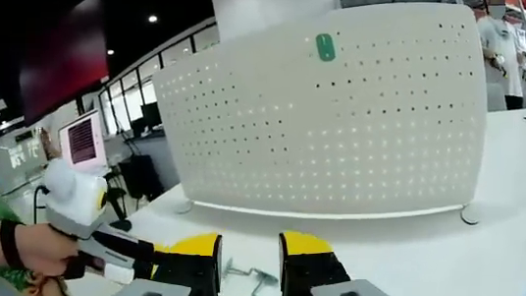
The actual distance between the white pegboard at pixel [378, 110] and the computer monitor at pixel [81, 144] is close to 96.3cm.
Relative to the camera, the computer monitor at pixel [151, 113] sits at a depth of 269.4cm.
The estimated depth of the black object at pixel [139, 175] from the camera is 236.1cm.
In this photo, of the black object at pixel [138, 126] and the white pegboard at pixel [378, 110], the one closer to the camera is the white pegboard.
